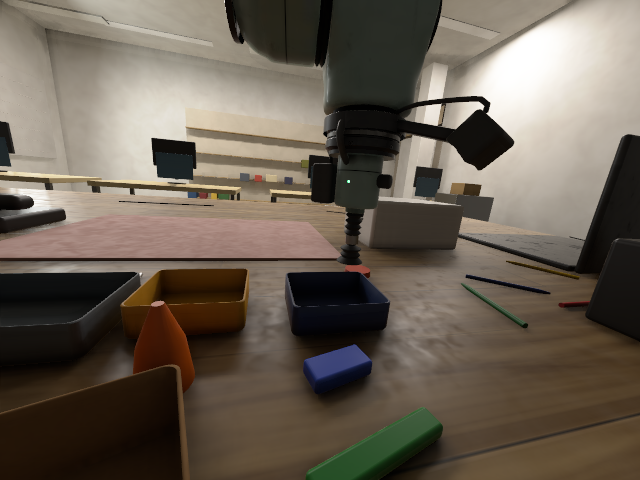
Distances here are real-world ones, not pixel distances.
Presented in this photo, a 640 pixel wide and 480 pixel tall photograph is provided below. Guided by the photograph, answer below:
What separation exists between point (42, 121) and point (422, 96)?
23.705 feet

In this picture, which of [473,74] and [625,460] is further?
[473,74]

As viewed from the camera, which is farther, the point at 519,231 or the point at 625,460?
the point at 519,231

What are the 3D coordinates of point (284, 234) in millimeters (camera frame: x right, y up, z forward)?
(-127, 20, 856)

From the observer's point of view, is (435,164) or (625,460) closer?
(625,460)

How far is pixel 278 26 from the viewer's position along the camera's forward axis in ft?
0.533

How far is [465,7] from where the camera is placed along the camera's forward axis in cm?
322.2

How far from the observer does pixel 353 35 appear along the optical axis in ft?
0.531

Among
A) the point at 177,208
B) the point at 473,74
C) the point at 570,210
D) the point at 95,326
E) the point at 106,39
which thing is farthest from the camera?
the point at 106,39

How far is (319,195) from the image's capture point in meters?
0.222

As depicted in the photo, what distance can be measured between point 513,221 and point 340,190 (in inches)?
177.00

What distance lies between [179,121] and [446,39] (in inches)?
217.13

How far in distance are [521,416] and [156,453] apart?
1.034 feet

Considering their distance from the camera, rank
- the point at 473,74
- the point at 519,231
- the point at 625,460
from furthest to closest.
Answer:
the point at 473,74
the point at 519,231
the point at 625,460

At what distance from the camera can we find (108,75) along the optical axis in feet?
16.218

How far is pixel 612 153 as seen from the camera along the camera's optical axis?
2.610m

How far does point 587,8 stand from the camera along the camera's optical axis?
111.65 inches

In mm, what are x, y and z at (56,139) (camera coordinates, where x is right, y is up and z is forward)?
(-5375, 2050, 4868)

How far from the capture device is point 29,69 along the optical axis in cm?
427.9

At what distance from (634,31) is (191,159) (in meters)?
4.925

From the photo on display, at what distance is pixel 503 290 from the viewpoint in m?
0.529

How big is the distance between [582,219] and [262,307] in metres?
4.067

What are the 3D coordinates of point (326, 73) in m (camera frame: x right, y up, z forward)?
(0.005, 0.129, 0.184)
